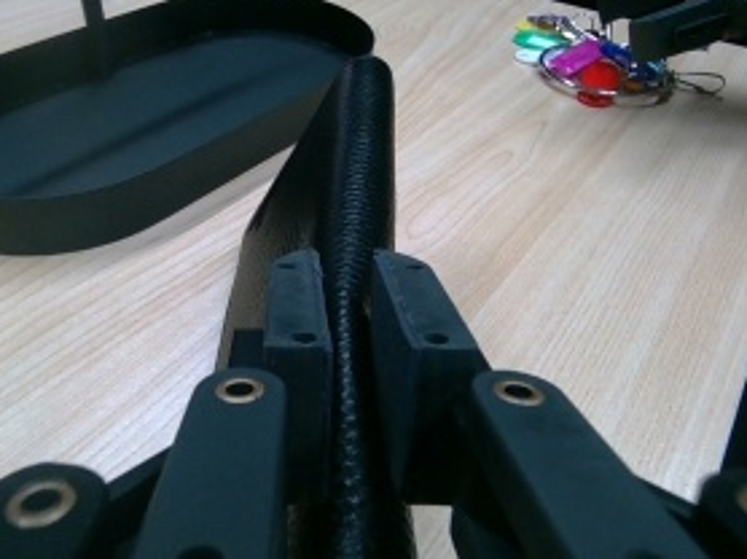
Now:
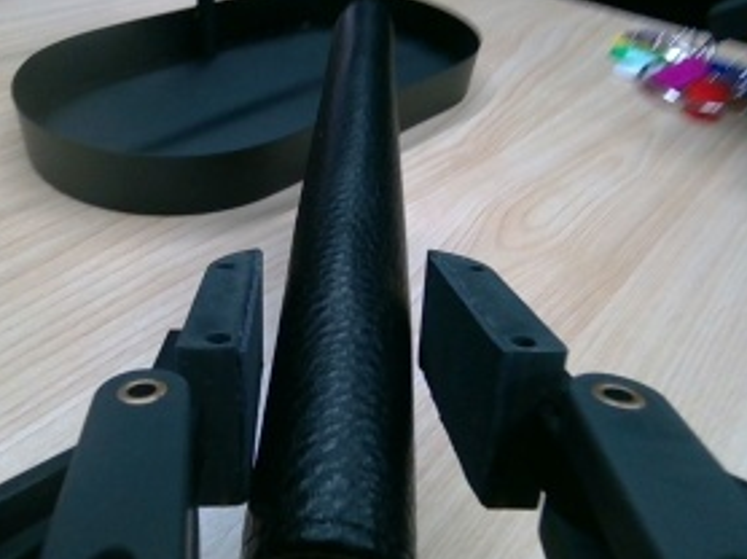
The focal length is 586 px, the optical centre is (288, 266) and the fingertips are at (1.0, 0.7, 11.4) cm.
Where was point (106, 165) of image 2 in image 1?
out of view
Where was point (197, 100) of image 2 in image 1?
[92, 125]
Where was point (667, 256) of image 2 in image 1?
[545, 253]
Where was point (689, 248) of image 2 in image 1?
[566, 243]
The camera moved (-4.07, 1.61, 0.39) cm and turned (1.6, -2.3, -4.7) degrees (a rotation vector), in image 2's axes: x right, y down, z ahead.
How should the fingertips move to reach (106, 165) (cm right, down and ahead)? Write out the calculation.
In image 1: out of view, so can't triangulate
Estimated depth ≈ 24.1 cm
Right of the camera = (x − centre x) × depth ÷ focal length = (106 − 288) × 24.1 ÷ 586 = -7.5 cm
Down from the camera = (y − centre y) × depth ÷ focal length = (165 − 266) × 24.1 ÷ 586 = -4.2 cm
From the fingertips = (right, down, depth) − fingertips = (-7.5, -4.2, 24.1) − (1.0, 0.7, 11.4) = (-8.5, -4.9, 12.7) cm
Between the fingers? no
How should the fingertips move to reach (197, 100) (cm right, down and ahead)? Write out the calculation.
In image 1: (92, 125)
Lens distortion: small
Without the rotation = (92, 125) rotated by (-1.6, 2.3, 4.7) degrees = (130, 129)
Disparity in x = 130 − 197 = -67 px
Pixels from centre = 130 − 288 = -158 px
Depth = (focal length × move right − pixels from centre × move ahead) ÷ disparity = (586 × (-4.07) − (-158) × 0.39) ÷ (-67) = (-2385.02 − (-61.62)) ÷ (-67) = -2323.4 ÷ (-67) = 34.7 cm
Right of the camera = (x − centre x) × depth ÷ focal length = (197 − 288) × 34.7 ÷ 586 = -5.4 cm
Down from the camera = (y − centre y) × depth ÷ focal length = (100 − 266) × 34.7 ÷ 586 = -9.8 cm
From the fingertips = (right, down, depth) − fingertips = (-5.4, -9.8, 34.7) − (1.0, 0.7, 11.4) = (-6.4, -10.5, 23.3) cm
Between the fingers? no
